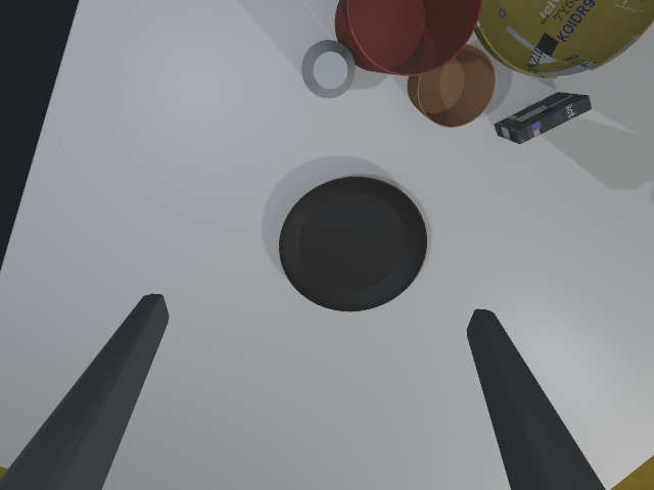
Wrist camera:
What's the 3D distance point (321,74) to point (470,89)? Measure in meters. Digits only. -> 0.221
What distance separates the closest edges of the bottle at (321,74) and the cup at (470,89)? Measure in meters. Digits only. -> 0.070
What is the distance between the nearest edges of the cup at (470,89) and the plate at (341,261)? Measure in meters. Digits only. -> 0.094
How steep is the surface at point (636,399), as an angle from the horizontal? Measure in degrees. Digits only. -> 0
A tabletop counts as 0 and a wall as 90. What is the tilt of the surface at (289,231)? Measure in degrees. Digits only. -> 33
